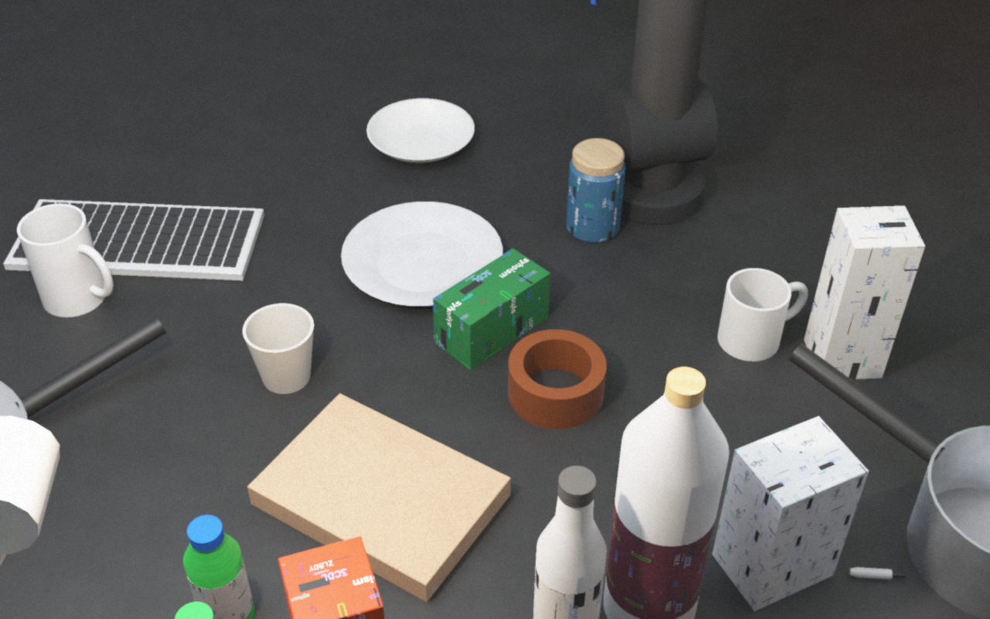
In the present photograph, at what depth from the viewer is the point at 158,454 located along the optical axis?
127.5 centimetres

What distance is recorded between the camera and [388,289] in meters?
1.455

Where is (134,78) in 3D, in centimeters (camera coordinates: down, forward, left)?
(-35.4, 182.0, 55.2)

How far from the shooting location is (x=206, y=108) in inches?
69.30

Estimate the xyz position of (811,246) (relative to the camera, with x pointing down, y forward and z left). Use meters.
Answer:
(-0.081, 1.534, -0.409)

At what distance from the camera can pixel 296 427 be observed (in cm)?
130.4

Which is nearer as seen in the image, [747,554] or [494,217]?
[747,554]

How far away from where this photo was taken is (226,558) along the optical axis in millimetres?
1052

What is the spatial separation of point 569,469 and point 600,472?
30.1cm

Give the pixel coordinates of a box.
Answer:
[382,494]

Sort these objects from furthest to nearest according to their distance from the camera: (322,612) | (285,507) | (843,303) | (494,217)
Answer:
(494,217) → (843,303) → (285,507) → (322,612)

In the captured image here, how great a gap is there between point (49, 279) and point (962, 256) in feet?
3.700

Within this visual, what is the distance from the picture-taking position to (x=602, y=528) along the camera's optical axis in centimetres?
120.7

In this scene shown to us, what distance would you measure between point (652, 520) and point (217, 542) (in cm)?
37.8

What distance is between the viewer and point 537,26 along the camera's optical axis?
6.361 feet

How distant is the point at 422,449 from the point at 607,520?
0.672 feet

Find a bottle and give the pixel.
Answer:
(571, 553)

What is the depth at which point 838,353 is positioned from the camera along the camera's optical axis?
1.330 m

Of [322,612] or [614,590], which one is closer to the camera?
[322,612]
